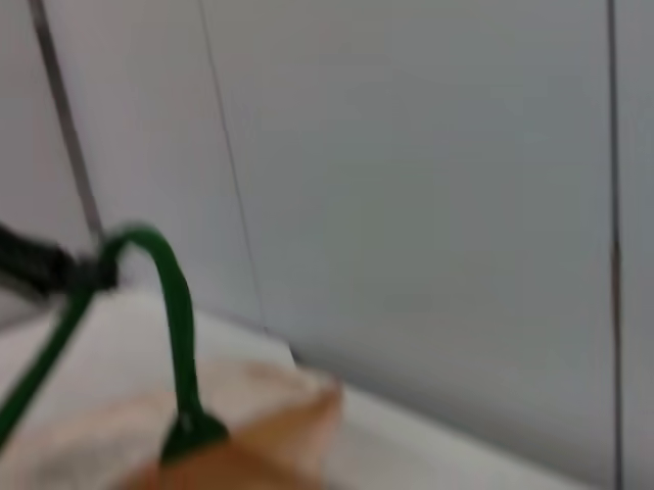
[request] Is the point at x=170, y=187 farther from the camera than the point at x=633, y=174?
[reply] Yes.
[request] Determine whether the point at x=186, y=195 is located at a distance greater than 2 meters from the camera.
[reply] No.
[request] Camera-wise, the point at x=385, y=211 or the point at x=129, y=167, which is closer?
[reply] The point at x=385, y=211 is nearer the lens.
